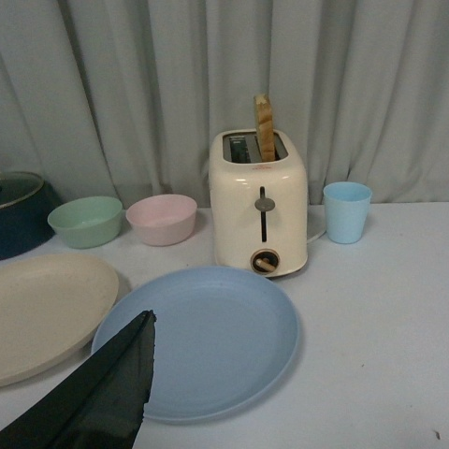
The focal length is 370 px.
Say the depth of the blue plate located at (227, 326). 45.4cm.
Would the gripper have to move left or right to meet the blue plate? Left.
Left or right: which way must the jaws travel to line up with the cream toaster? Left.
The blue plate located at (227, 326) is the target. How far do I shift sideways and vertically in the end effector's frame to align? Left: 5.1cm and down: 26.1cm.
